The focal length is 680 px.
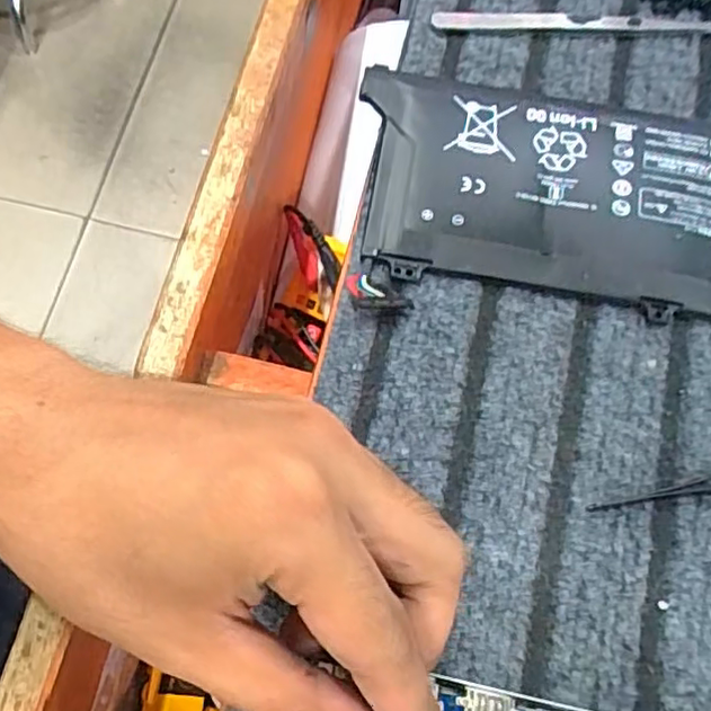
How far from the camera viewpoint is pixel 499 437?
24.4 centimetres

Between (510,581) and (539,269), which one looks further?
(539,269)

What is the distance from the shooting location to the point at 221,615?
14.9cm

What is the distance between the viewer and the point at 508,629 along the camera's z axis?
8.45 inches

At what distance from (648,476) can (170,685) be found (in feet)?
0.71

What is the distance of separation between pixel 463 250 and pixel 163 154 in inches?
43.91

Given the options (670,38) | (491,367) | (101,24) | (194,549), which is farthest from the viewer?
(101,24)

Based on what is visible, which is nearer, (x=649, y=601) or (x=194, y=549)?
(x=194, y=549)

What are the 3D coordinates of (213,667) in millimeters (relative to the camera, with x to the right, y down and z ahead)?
(-34, 75, 151)

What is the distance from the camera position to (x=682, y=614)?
0.22 metres

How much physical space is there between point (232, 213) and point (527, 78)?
0.14 meters

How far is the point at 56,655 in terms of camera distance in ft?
0.65

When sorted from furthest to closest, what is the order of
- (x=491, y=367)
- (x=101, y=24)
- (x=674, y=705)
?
(x=101, y=24)
(x=491, y=367)
(x=674, y=705)

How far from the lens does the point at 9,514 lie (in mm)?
145

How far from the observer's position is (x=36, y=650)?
197mm

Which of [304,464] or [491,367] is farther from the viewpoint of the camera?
[491,367]

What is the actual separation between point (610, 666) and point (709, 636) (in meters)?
0.04

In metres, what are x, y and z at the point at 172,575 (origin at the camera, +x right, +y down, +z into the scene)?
(-0.040, 0.048, 0.140)

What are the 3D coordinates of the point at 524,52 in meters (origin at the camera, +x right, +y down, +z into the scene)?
(0.070, -0.127, 0.327)

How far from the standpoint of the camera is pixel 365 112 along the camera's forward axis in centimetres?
43.0

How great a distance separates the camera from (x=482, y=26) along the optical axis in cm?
32.9

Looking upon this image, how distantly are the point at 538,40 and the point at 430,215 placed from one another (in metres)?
0.11

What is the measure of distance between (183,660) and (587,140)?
0.26 metres
